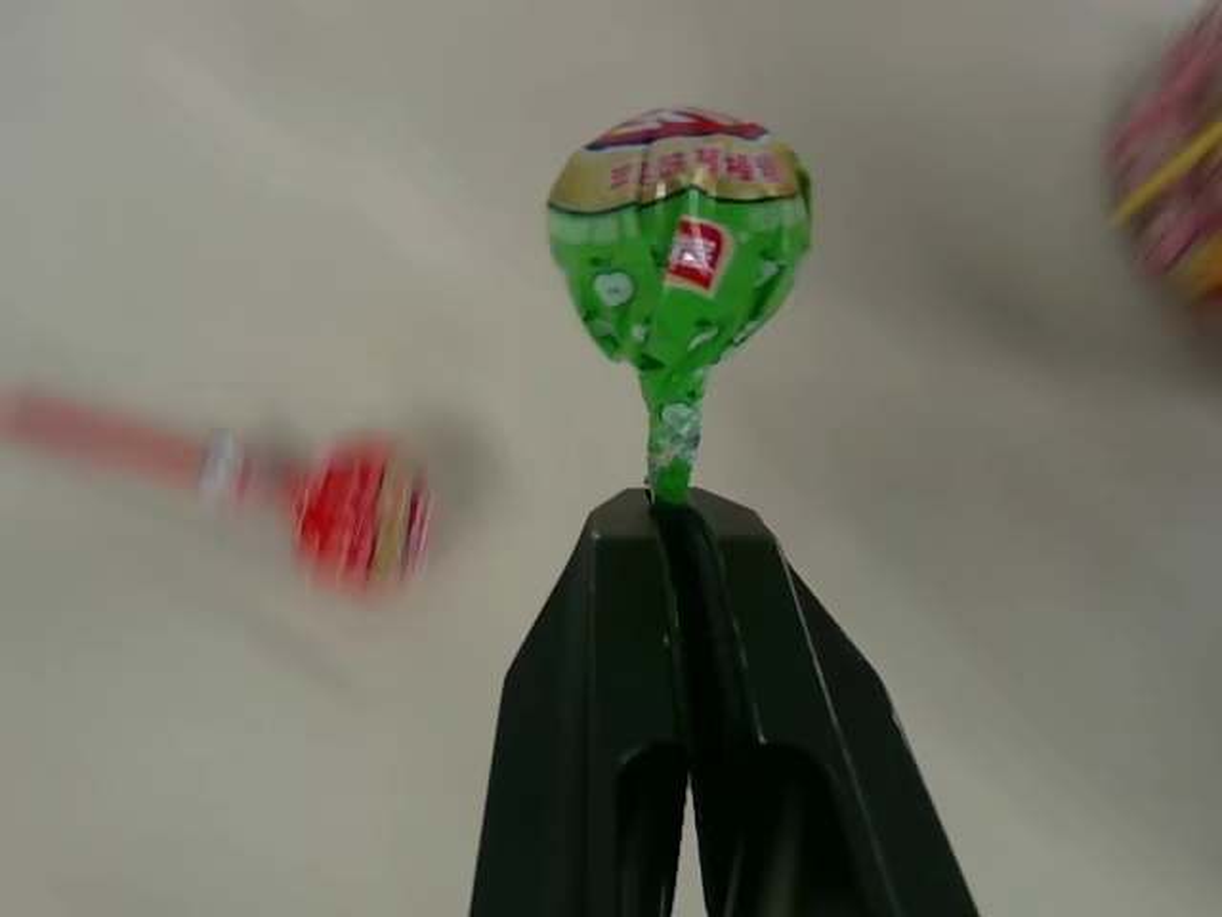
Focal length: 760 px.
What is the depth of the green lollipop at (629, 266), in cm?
9.4
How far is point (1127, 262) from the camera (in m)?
0.220
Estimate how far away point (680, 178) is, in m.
0.087
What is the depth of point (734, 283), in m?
0.087
